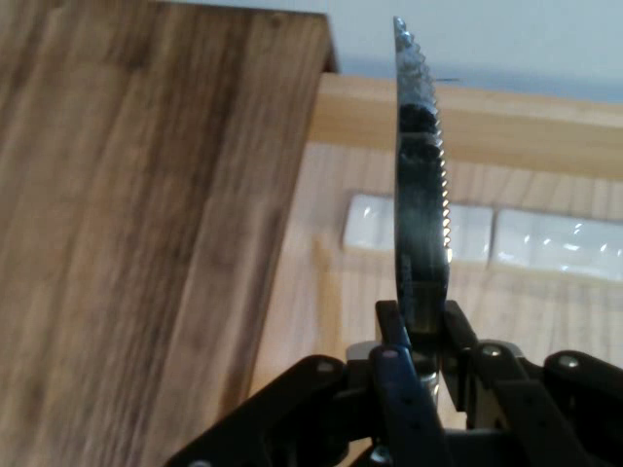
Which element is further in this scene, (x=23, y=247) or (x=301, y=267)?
(x=301, y=267)

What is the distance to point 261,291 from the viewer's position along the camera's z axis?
0.35 m

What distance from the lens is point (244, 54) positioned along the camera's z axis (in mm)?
389

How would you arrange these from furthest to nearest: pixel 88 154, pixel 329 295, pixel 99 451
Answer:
pixel 329 295 > pixel 88 154 > pixel 99 451

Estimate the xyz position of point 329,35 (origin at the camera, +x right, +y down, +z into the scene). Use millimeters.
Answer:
(11, -130, 389)

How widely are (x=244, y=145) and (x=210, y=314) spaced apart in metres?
0.11

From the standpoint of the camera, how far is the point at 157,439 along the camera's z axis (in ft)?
1.10

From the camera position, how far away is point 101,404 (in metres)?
0.35

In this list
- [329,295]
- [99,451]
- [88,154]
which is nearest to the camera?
[99,451]

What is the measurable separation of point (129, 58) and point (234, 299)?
0.604 ft

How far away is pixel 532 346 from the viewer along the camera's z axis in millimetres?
419

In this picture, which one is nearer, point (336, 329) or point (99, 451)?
point (99, 451)

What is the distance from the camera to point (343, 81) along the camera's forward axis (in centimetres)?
40.6

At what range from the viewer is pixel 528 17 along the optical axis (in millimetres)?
366

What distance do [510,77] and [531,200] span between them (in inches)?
3.67

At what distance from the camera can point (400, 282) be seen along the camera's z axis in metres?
0.17

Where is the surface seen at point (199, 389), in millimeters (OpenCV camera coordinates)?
(-65, 90, 339)

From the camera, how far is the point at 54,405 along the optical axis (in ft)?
1.15

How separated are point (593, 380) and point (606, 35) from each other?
310 millimetres

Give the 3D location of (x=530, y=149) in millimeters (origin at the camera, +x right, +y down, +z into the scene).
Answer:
(156, -60, 424)

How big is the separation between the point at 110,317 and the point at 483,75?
0.30 metres

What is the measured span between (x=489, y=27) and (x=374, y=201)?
14.2 cm
